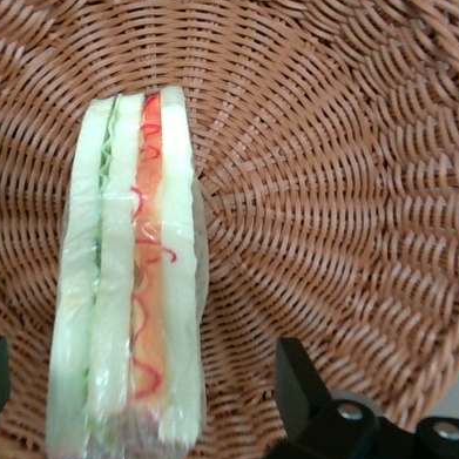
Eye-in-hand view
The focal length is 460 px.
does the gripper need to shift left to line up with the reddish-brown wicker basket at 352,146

no

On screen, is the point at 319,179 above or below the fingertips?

above

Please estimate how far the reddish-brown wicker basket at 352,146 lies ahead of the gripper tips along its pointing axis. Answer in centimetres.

8.0 cm

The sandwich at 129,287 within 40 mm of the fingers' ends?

yes

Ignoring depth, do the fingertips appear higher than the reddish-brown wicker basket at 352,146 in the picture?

no

